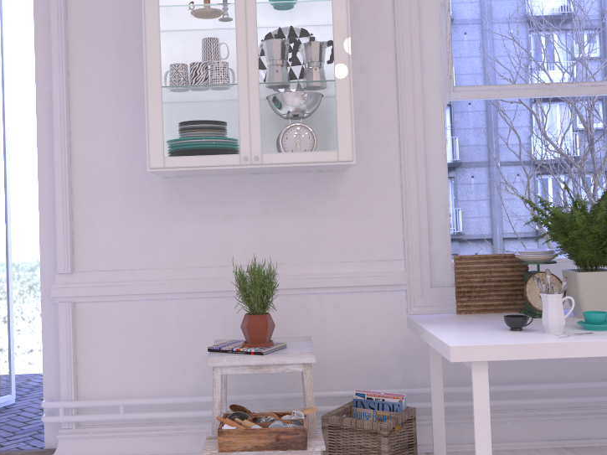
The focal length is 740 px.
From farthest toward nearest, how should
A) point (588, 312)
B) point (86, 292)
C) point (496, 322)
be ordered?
point (86, 292) → point (496, 322) → point (588, 312)

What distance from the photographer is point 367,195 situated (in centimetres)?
332

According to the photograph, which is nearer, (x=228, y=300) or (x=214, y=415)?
(x=214, y=415)

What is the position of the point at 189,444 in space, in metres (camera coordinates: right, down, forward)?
(-0.50, 0.95, 3.28)

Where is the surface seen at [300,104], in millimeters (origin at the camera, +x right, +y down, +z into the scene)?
(-10, -485, 2909)

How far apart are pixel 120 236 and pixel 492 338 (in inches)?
66.5

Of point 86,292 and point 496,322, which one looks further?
point 86,292

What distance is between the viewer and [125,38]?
3270mm

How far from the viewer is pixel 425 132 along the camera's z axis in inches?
133

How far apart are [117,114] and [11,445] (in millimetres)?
1663

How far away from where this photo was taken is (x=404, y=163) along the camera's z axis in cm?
332

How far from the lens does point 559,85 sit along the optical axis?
349cm

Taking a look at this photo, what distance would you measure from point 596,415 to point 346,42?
196 cm

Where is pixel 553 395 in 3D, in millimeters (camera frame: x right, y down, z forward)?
(1104, 737, 3365)

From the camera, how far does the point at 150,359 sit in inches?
129

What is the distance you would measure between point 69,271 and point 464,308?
1.69m

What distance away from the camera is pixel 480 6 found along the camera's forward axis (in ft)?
11.4

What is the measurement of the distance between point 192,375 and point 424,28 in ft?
6.14

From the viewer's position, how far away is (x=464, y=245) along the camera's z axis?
6.72 m

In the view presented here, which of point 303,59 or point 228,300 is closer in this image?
point 303,59

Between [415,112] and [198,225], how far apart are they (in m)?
1.10

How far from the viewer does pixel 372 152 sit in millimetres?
3321

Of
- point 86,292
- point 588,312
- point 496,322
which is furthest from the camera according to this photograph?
point 86,292
